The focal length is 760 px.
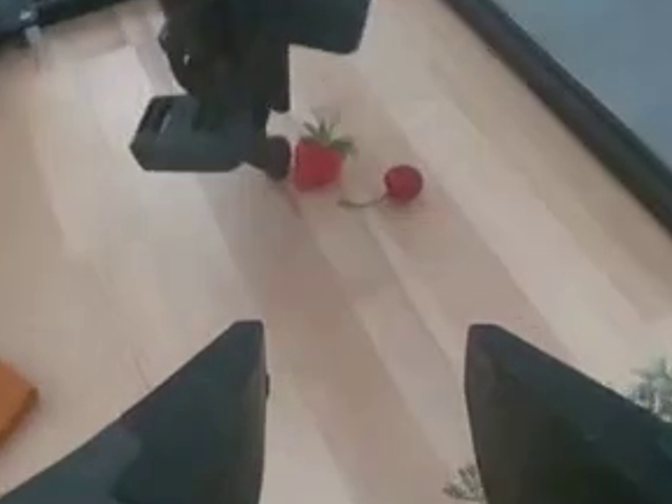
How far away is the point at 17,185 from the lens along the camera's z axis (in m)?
0.505

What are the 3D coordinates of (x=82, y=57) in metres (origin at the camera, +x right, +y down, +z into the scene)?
(-0.198, -0.153, 0.583)

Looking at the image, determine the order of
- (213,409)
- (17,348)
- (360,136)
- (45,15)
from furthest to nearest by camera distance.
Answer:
1. (45,15)
2. (360,136)
3. (17,348)
4. (213,409)

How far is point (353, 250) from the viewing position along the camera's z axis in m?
0.463

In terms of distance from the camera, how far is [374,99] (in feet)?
1.781

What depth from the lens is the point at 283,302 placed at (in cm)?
44.2

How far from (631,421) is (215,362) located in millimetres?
45

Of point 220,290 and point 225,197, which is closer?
point 220,290

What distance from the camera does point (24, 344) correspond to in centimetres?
42.9

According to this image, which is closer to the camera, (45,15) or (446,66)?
(446,66)

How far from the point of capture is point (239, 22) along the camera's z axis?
36.9cm

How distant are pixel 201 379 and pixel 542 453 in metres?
0.038

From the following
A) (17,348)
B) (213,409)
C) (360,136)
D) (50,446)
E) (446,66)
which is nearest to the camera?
(213,409)

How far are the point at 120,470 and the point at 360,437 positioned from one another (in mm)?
339

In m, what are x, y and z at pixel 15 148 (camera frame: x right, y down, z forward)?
(-0.227, -0.074, 0.526)

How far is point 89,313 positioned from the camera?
1.444ft

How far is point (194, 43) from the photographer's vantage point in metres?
0.376

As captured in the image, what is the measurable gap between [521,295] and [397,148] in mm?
135

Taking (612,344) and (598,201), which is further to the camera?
(598,201)

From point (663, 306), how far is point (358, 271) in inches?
6.80

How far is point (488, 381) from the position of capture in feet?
0.319

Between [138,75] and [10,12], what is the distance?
0.120 meters

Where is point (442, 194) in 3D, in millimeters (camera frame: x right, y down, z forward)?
(67, -37, 486)
